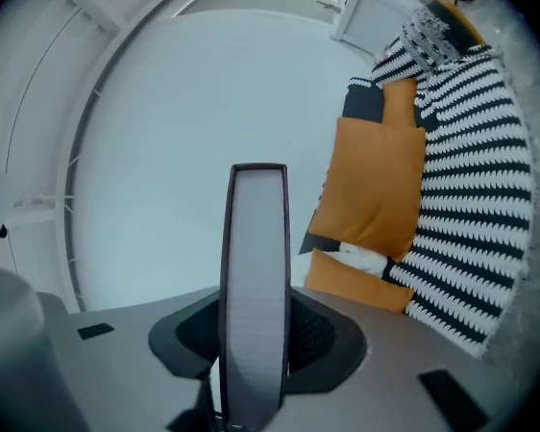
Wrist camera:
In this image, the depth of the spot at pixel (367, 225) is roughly 0.46m.
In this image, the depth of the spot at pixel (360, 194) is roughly 0.46m.
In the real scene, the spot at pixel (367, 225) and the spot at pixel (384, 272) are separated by 0.20m, point to point.
